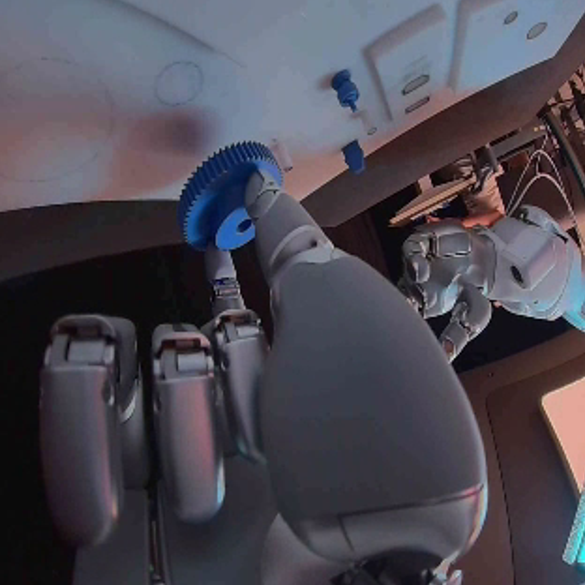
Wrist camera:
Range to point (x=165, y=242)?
10.4 inches
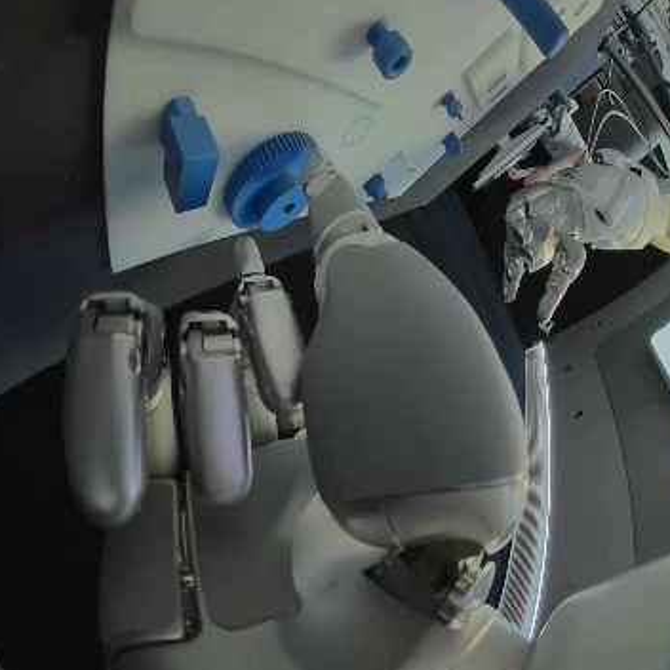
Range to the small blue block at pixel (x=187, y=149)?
2.2 inches
